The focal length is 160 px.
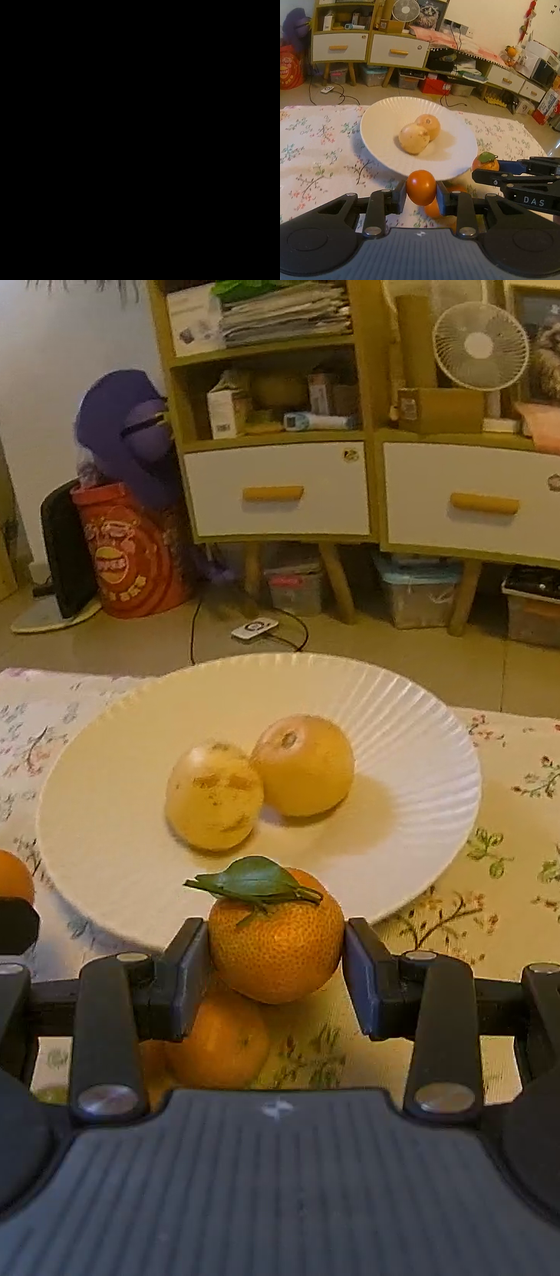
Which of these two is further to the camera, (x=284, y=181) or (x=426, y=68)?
(x=426, y=68)

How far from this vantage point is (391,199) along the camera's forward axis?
103 mm

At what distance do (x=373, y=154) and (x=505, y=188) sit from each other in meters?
0.16

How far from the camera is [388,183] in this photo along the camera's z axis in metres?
0.23

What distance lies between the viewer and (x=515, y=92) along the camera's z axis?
1.33m

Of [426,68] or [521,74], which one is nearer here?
[426,68]

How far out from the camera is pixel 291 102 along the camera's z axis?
0.75 metres

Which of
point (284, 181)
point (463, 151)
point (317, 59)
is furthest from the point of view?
point (317, 59)

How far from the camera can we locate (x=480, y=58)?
103.6 cm

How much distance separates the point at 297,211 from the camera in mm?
150

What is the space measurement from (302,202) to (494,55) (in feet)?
4.77

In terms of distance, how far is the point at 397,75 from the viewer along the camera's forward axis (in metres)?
1.11

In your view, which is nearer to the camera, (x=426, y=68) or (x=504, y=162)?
(x=504, y=162)

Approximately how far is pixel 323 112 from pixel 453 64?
0.98 metres

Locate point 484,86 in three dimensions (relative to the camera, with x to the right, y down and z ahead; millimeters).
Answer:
(565, -479, 1289)

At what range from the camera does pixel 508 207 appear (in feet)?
0.25

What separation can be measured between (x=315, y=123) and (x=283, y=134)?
0.248 feet

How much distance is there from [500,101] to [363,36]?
1.35 meters

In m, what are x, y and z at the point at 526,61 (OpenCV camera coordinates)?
(1.047, -0.797, 1.194)

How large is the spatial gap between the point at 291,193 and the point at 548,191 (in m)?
0.30

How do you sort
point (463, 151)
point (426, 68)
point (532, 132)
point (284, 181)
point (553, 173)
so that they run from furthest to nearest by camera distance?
point (532, 132)
point (426, 68)
point (463, 151)
point (284, 181)
point (553, 173)

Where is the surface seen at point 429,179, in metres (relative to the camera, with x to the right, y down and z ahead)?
(0.009, 0.036, 0.143)

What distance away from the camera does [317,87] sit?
915mm
